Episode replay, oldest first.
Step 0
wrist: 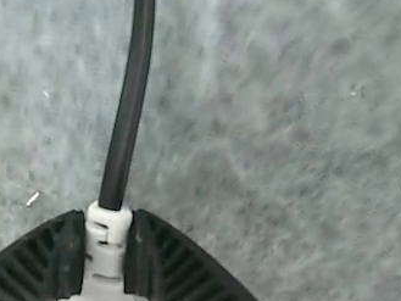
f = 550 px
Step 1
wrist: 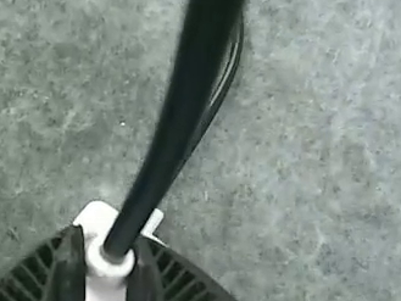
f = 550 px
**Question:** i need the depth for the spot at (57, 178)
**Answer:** 17.2 centimetres

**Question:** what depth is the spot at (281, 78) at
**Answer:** 18.5 centimetres

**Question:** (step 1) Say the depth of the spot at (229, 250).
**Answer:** 17.9 centimetres

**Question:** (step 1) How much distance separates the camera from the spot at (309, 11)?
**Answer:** 18.8 centimetres

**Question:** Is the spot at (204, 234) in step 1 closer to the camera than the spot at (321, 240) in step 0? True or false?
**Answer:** false

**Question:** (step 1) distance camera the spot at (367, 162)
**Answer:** 18.8 centimetres

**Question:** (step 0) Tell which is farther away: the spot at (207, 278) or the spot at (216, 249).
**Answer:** the spot at (216, 249)

